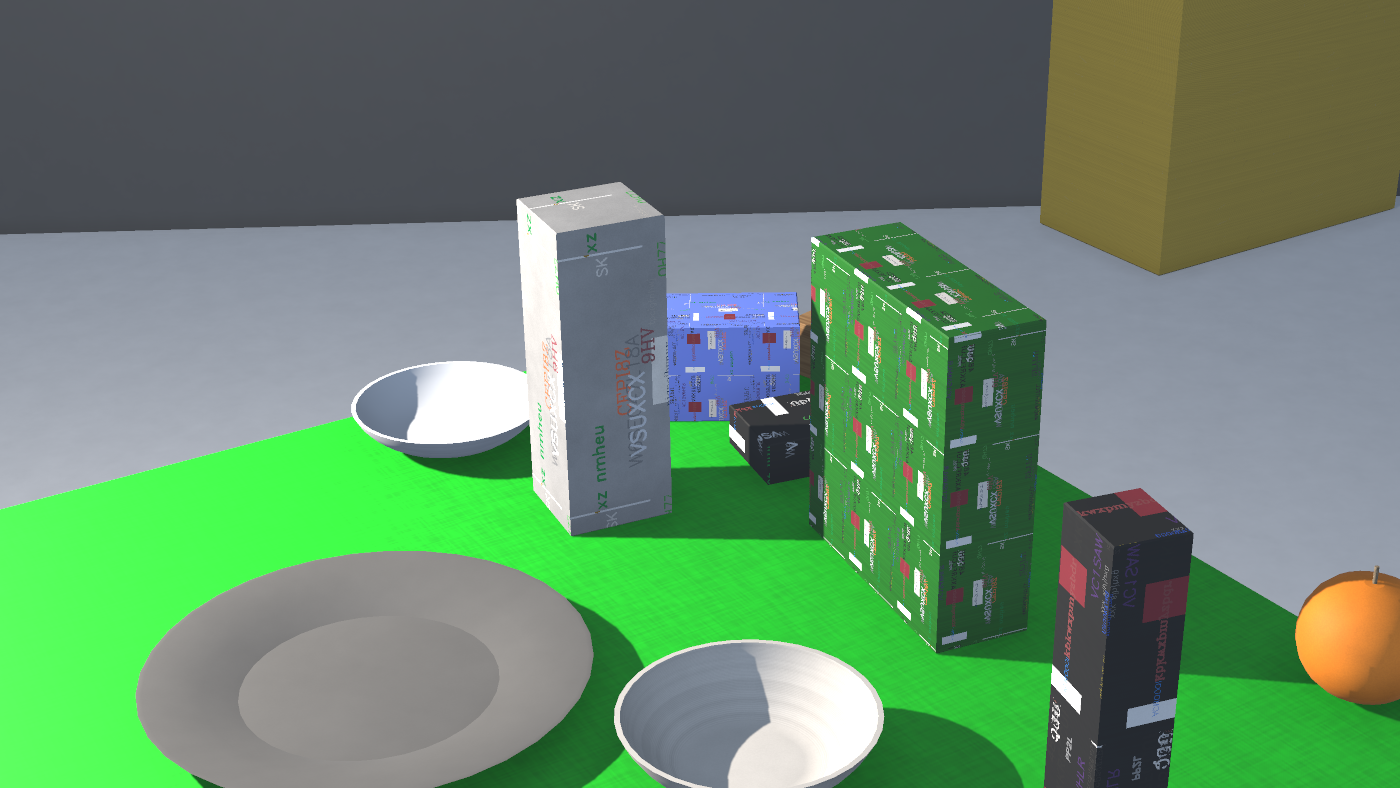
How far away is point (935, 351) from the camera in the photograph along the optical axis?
3.519ft

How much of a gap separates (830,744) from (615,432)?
0.936ft

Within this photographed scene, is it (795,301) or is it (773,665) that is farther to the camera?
(795,301)

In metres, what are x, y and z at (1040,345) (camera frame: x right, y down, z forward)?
(0.184, -0.026, 1.082)

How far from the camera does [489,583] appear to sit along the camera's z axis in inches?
46.92

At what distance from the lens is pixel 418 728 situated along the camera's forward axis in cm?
107.6

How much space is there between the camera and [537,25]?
163.32 inches

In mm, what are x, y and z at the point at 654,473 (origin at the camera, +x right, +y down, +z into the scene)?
(-29, 51, 1278)

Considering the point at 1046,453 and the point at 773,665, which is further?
the point at 1046,453

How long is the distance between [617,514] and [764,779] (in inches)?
11.37

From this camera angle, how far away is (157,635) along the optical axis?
117.2 centimetres

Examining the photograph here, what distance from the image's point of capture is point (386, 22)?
4134mm

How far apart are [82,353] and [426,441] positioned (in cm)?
253.3

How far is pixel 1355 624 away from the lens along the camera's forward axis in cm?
105.6

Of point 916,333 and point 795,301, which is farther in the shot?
point 795,301

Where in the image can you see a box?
(596, 355)

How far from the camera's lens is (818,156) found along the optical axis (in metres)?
4.29

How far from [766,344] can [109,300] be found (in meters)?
2.84
